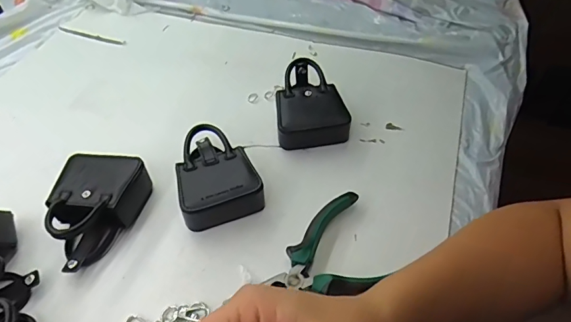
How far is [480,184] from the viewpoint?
43.2 cm

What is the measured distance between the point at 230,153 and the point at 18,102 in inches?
11.81

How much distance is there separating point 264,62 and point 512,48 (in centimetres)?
33.8

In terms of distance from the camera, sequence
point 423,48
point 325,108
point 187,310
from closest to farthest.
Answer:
point 187,310 → point 325,108 → point 423,48

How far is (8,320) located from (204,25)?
44.1cm

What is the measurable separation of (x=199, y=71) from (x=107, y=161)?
19.2 cm

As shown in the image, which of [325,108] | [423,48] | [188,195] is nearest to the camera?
[188,195]

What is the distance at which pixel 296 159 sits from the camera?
0.472 metres

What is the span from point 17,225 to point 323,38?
0.420m

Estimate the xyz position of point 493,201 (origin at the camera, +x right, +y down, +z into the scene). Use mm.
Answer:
(205, 40, 432)

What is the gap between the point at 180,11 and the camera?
64.2 centimetres

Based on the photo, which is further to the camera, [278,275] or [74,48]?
[74,48]

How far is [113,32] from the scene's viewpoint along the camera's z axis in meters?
0.621

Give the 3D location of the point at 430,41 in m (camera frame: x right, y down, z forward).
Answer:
(0.190, -0.155, 0.571)

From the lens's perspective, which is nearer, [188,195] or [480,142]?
[188,195]

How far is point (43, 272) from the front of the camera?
1.254 feet

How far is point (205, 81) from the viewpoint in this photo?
21.65 inches

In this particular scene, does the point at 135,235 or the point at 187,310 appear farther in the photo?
the point at 135,235

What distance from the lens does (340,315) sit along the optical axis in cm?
23.8

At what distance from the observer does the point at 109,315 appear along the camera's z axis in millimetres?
357

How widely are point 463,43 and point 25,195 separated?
0.551 m

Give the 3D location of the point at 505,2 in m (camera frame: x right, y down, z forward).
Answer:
(0.323, -0.232, 0.644)

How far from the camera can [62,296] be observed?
36.8cm
